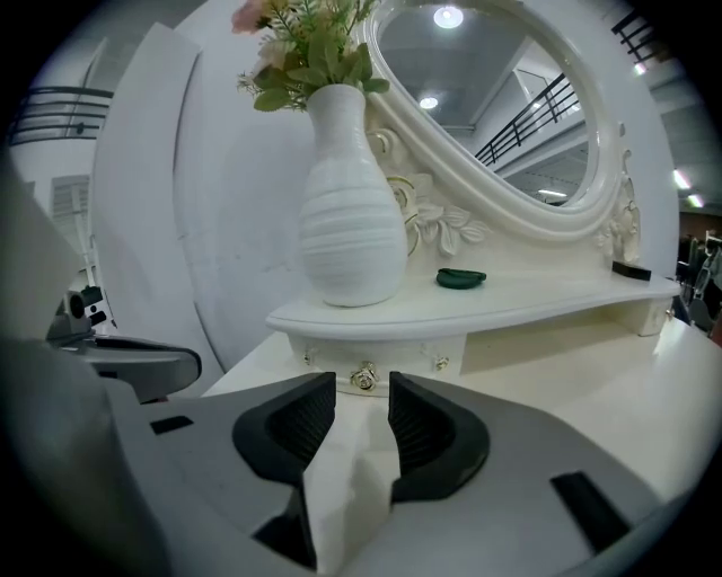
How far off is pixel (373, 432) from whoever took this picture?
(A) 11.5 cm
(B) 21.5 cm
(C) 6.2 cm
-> A
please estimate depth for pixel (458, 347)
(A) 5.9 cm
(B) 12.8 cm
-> B
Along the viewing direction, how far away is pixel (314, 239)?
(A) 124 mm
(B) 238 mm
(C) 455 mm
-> A
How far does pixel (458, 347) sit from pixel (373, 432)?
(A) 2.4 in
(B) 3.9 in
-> B
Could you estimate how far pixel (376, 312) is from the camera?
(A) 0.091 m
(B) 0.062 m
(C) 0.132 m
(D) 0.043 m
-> C
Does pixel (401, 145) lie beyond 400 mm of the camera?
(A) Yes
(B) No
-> B
